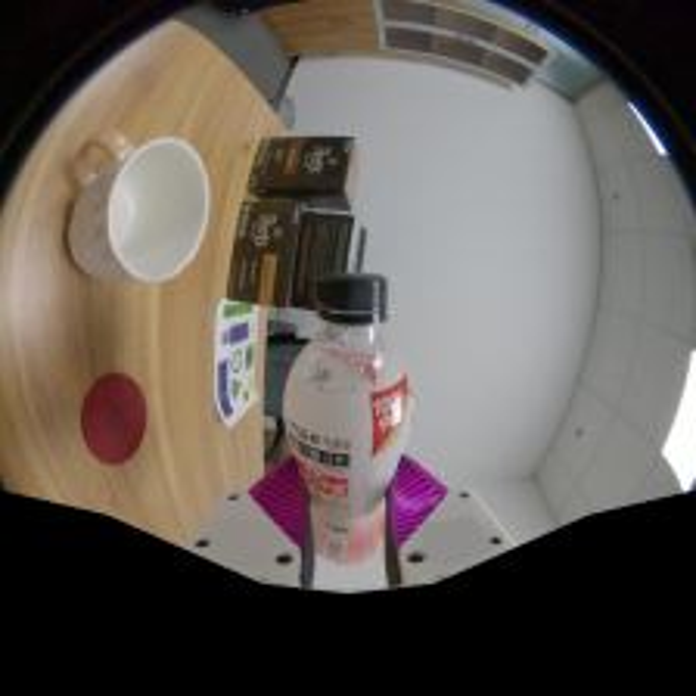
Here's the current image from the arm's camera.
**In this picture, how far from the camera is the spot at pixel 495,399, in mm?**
1649

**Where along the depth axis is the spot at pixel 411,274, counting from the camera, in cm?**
153.4

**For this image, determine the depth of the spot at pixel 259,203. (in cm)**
32.2

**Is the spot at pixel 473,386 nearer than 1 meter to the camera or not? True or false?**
false

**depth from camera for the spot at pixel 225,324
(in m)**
0.367

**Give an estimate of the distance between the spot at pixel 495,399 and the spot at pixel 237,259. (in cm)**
181.5

